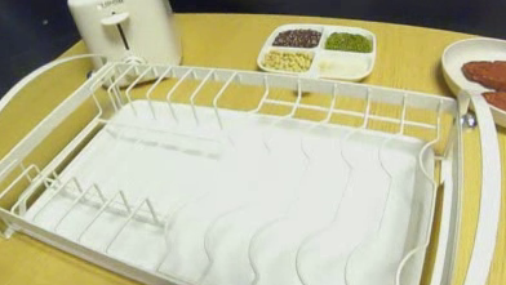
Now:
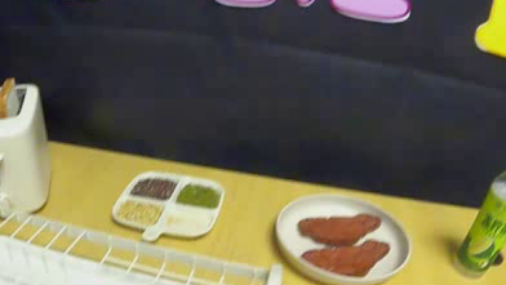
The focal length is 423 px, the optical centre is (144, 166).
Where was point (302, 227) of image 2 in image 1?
[468, 70]
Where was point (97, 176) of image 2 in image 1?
[231, 38]
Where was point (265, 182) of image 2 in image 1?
[414, 30]
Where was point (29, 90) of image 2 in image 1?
out of view
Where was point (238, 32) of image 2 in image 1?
out of view
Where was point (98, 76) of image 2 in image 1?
out of view
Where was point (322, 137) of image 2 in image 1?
out of view
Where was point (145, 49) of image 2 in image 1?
out of view
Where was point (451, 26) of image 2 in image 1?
out of view
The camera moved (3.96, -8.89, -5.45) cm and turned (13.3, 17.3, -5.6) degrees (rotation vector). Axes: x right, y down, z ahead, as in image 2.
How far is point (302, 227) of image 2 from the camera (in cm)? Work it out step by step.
Match in image 1: (468, 70)
Lens distortion: too large to triangulate
Depth ≈ 56.9 cm
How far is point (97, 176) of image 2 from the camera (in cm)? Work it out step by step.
Match in image 1: (231, 38)
Lens distortion: too large to triangulate
Depth ≈ 75.5 cm
